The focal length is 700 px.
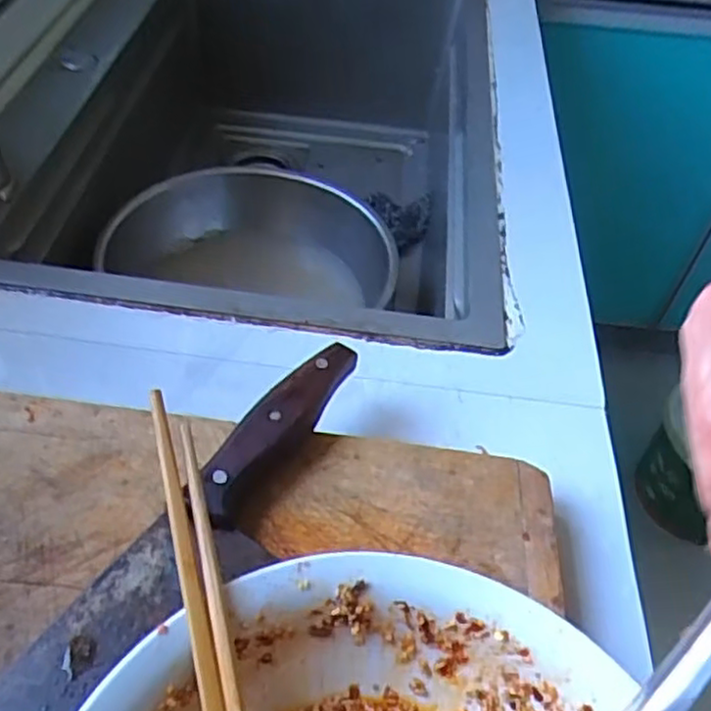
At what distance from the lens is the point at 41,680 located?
277 mm

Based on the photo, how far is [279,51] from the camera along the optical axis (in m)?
0.987

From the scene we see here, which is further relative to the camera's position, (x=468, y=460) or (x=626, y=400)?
(x=626, y=400)

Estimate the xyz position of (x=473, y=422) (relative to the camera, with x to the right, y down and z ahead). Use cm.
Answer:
(7.4, 4.2, 44.4)

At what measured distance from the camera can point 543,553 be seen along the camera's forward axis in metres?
0.351

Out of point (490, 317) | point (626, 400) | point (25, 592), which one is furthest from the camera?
point (626, 400)

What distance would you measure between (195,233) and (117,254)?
90 millimetres

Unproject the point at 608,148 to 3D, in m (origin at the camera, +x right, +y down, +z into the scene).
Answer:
(0.438, -0.358, 1.267)

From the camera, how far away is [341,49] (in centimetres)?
97.6

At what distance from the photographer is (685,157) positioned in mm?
1258

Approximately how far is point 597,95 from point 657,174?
0.705 ft

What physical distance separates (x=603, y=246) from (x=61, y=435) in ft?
4.154

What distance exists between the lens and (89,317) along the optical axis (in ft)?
1.558

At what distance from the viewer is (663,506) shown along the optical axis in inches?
49.94

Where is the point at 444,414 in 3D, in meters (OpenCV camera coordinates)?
(0.055, 0.037, 0.443)

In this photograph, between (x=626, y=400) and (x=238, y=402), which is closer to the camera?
(x=238, y=402)

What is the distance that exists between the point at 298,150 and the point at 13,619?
33.72 inches

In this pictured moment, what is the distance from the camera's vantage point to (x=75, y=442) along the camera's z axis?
0.368m

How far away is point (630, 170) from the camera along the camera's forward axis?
1.301 m

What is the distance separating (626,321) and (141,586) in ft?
4.563

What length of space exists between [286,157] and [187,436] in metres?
0.818

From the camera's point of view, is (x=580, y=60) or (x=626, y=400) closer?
(x=580, y=60)

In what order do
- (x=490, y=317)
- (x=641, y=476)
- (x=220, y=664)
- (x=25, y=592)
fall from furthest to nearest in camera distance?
(x=641, y=476) > (x=490, y=317) > (x=25, y=592) > (x=220, y=664)
